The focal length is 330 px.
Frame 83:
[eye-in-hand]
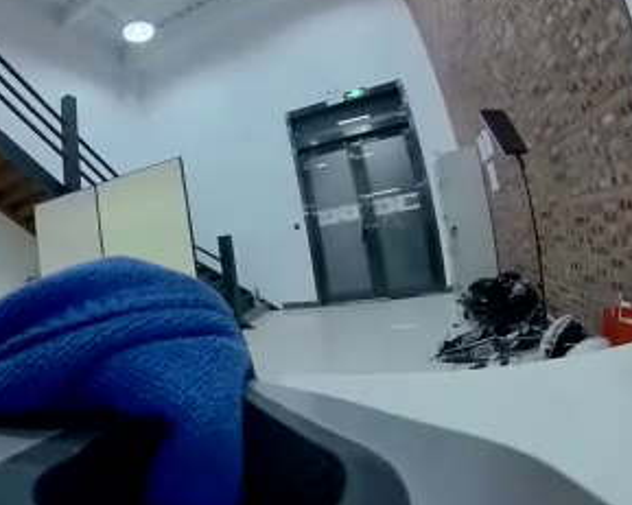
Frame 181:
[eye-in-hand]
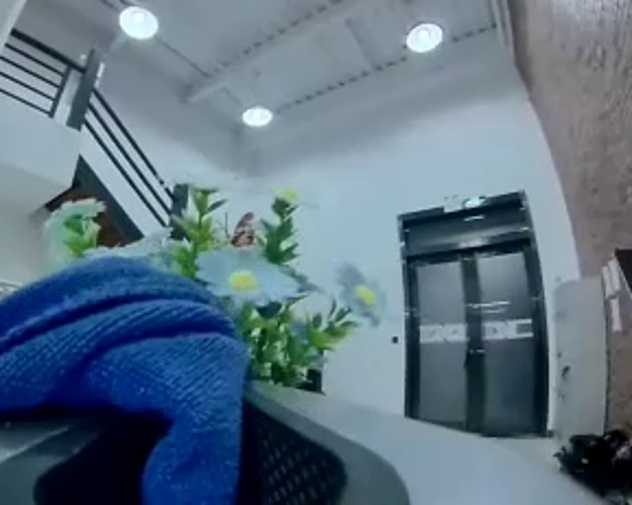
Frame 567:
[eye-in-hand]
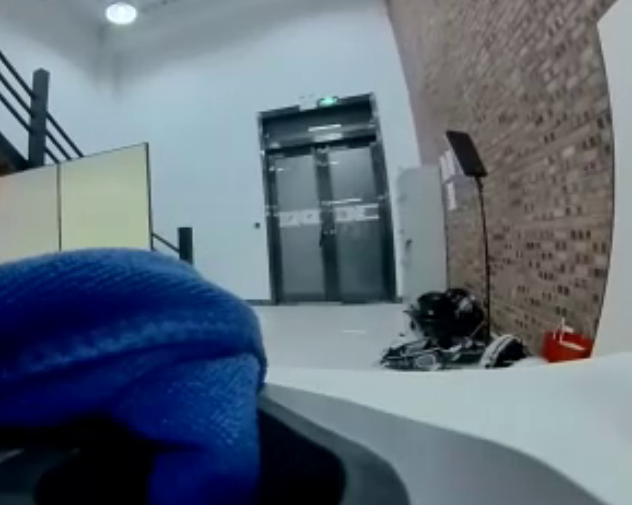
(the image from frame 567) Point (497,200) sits 289 cm from the camera.
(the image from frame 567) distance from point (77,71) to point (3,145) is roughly 342 cm
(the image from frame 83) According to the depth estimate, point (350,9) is 532 cm from the camera.
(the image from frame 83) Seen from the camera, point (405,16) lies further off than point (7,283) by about 194 cm.
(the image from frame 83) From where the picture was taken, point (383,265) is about 578 cm away.
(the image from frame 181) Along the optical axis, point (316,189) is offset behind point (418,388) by 142 cm.
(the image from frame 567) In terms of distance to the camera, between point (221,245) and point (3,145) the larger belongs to point (221,245).
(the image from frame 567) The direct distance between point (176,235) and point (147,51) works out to 412 cm.
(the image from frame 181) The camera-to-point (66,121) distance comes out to 276 cm.
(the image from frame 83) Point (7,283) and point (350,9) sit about 731 cm from each other.
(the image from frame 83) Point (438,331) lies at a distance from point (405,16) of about 507 cm.
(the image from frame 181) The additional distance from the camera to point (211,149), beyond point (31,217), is 341 cm.
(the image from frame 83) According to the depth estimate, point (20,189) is 298 cm from the camera.
